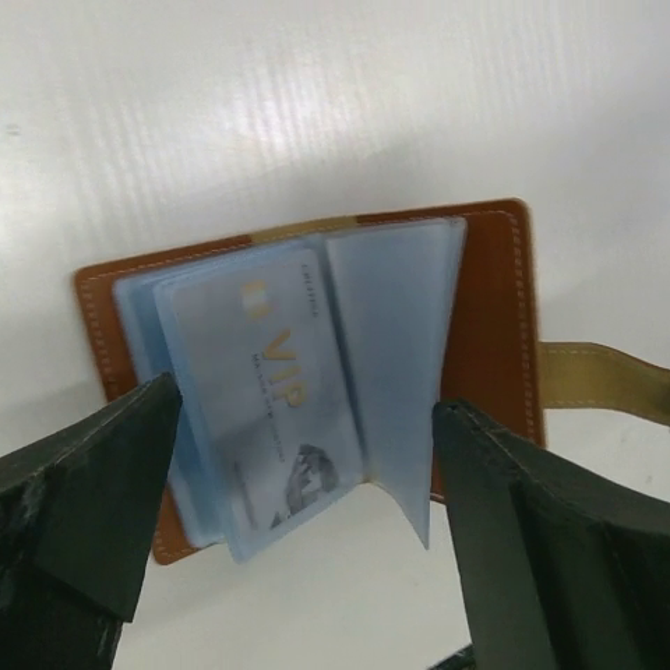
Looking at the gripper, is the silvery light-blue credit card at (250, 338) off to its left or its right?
Left.
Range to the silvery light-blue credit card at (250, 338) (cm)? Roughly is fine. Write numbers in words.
Seventeen centimetres.
